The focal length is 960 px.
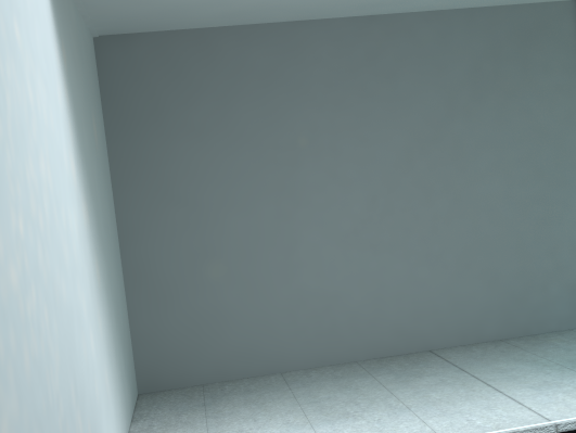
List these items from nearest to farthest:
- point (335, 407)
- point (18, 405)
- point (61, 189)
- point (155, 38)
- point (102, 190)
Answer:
point (18, 405), point (61, 189), point (335, 407), point (102, 190), point (155, 38)

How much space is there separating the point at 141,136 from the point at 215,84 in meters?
0.50

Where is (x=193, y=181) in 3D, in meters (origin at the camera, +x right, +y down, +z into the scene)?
(-0.53, -0.20, 5.51)

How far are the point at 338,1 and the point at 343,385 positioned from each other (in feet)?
6.64

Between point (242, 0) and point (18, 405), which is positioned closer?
point (18, 405)

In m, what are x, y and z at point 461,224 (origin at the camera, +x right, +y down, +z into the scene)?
(1.04, 0.04, 5.68)

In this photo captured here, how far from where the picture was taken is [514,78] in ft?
18.7

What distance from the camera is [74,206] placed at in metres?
3.50

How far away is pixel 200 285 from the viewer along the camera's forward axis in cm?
552

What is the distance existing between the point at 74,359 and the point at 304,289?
2.70m

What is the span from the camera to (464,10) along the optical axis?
18.6 ft

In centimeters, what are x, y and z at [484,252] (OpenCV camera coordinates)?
(118, 21, 570)

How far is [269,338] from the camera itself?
5.56m

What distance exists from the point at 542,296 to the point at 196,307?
81.6 inches

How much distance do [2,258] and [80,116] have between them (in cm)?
218

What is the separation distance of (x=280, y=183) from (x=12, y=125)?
10.6 ft

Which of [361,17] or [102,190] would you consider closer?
[102,190]

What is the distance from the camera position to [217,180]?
5.53m

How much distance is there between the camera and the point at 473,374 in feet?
15.7

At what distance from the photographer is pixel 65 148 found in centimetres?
346

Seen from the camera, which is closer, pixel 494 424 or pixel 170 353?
pixel 494 424

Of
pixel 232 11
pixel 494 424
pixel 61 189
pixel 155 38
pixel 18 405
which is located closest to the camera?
pixel 18 405

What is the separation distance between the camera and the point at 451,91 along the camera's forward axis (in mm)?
5666
